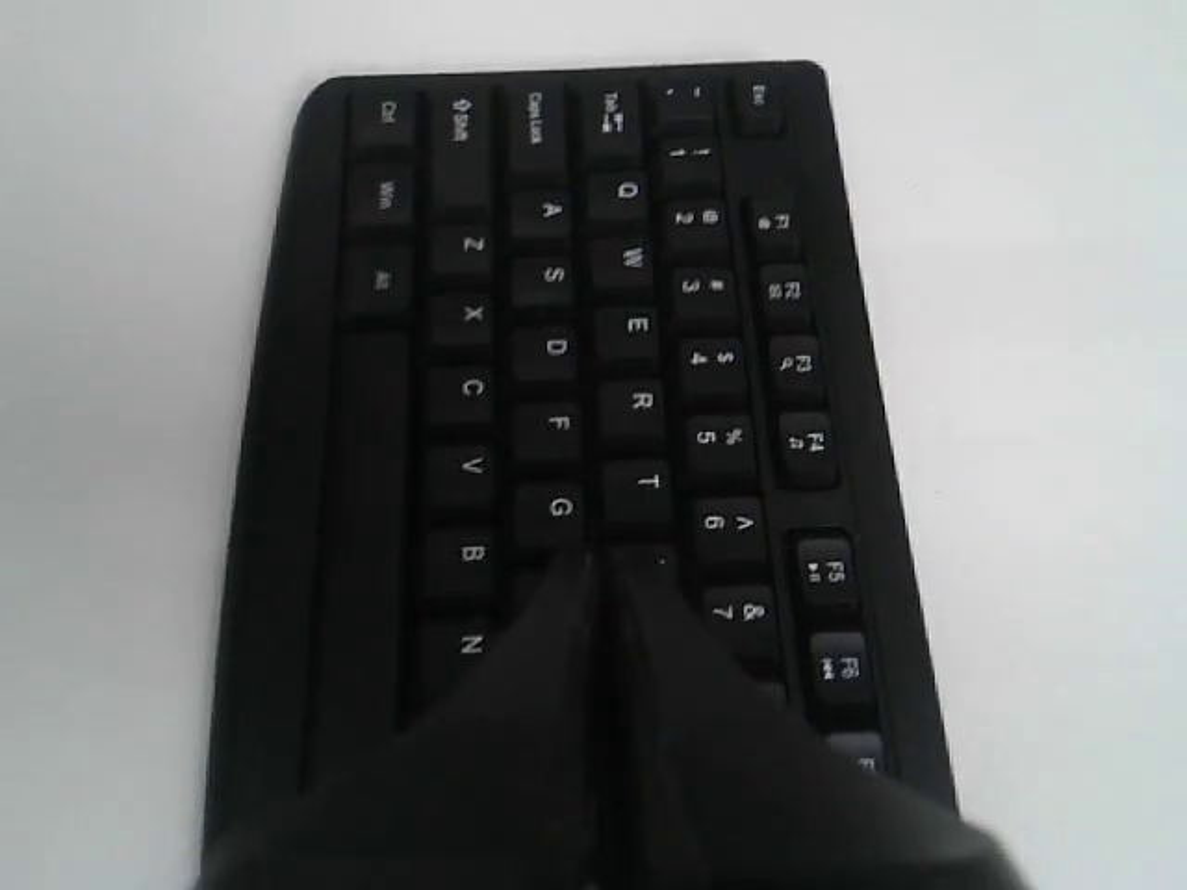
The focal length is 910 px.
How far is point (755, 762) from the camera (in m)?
0.067
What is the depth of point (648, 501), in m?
0.193
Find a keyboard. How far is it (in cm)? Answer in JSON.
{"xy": [562, 314], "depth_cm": 21.2}
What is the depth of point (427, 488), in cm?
19.4
